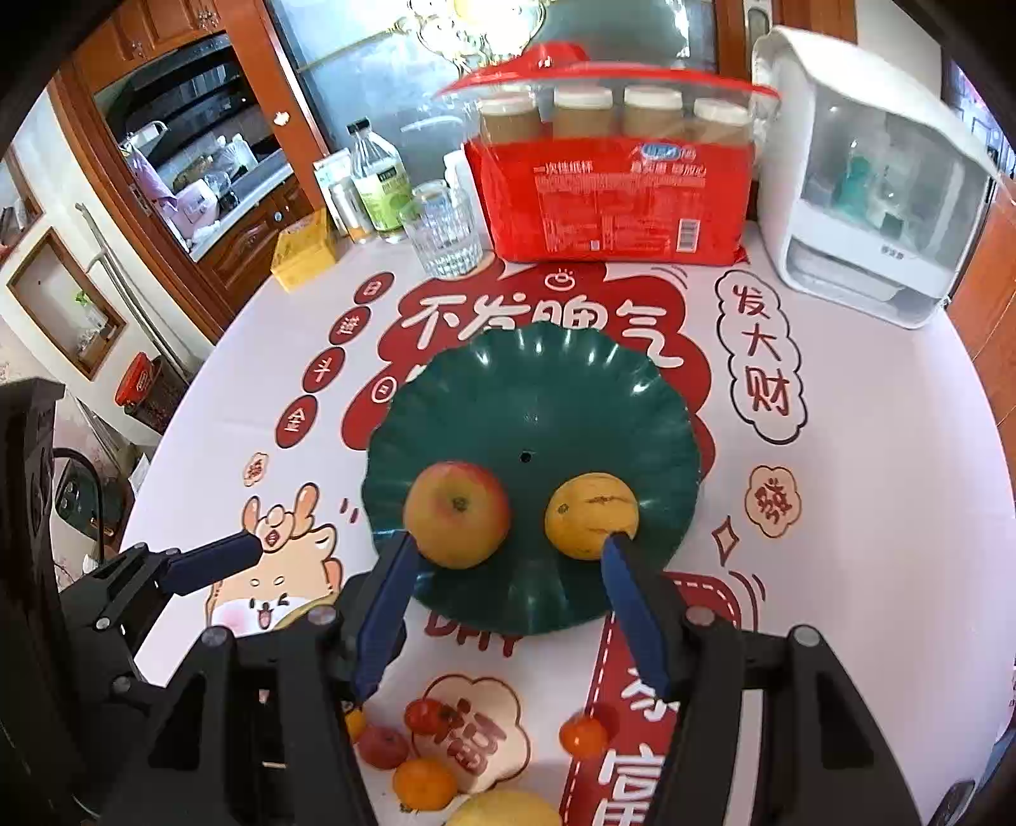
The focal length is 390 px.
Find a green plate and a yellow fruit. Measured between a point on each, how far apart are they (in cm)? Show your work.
Green plate: pixel (541, 405), depth ~ 29.9 cm
Yellow fruit: pixel (594, 506), depth ~ 20.6 cm
Difference in the image plane ~ 6.6 cm
Depth difference = 29.9 - 20.6 = 9.3 cm
Total distance = sqrt(difference in the image plane**2 + depth difference**2) = sqrt(6.6**2 + 9.3**2) = 11.4 cm
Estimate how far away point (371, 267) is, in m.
0.48
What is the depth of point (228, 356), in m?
0.46
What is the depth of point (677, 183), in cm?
27.9
